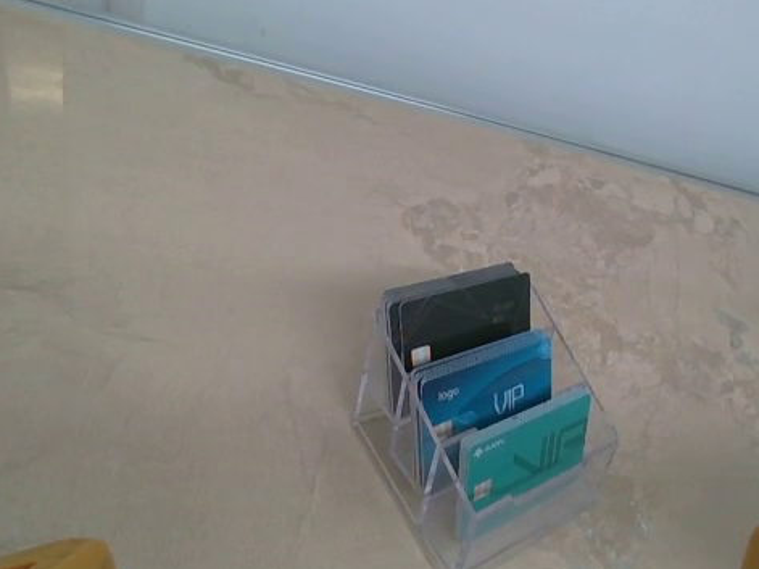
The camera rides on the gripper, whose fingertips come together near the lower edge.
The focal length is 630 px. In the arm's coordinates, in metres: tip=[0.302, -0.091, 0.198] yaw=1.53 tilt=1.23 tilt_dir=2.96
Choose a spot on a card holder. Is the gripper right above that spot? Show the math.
Card holder: pixel (464, 535)
Going straight down, the gripper lands: below the image
Offset right in the image ≈ 0.085 m
Offset up in the image ≈ 0.088 m
Image right, in the arm's axes = (cos(yaw), sin(yaw)) = (cos(1.53), sin(1.53)) = (0.041, 0.999)
Image up, in the arm's axes = (-sin(yaw), cos(yaw)) = (-0.999, 0.041)
Move = offset right × image right + offset up × image up = 0.085 × (0.041, 0.999) + 0.088 × (-0.999, 0.041) = (-0.084, 0.089) m
New position = tip + move = (0.302, -0.091) + (-0.084, 0.089) = (0.218, -0.002) m
Distance to move = √((-0.084)² + 0.089²) = 0.122 m
Lined up (within 0.02 m)? 0.122 ≥ 0.02, so no
